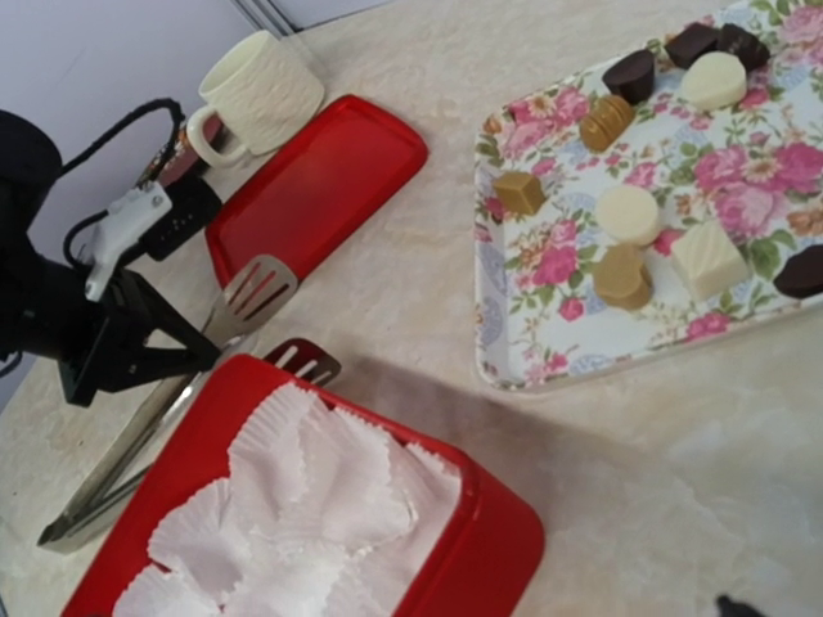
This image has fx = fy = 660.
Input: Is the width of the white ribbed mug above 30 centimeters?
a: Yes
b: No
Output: b
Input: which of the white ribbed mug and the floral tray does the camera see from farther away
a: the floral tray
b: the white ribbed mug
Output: b
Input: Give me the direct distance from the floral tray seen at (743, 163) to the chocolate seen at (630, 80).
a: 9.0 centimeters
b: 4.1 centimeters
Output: a
